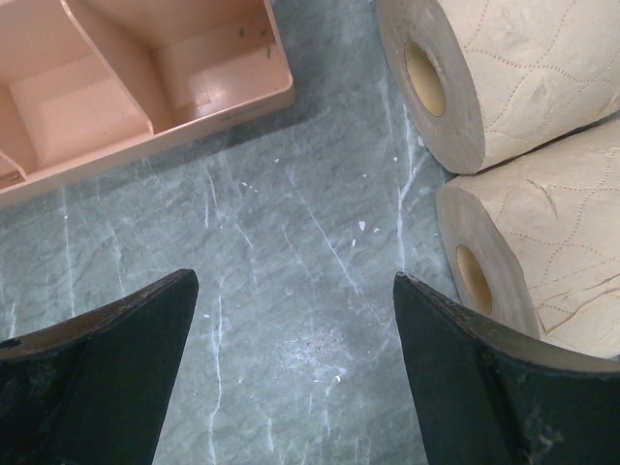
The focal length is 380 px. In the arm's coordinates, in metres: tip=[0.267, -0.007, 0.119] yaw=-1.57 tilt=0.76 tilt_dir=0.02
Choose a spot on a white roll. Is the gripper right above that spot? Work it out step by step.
White roll: pixel (500, 77)
Where the gripper would land: (315, 243)
Error right in the image ≈ 0.073 m
Error up in the image ≈ 0.081 m
Image right, in the arm's axes = (cos(yaw), sin(yaw)) = (cos(-1.57), sin(-1.57)) = (0.001, -1.000)
Image up, in the arm's axes = (-sin(yaw), cos(yaw)) = (1.000, 0.001)
Move = error right * image right + error up * image up = 0.073 * (0.001, -1.000) + 0.081 * (1.000, 0.001) = (0.081, -0.073) m
New position = tip + move = (0.267, -0.007) + (0.081, -0.073) = (0.348, -0.080) m
Distance to move = sqrt(0.081^2 + (-0.073)^2) = 0.109 m
Lined up (within 0.02 m)? 0.109 >= 0.02, so no
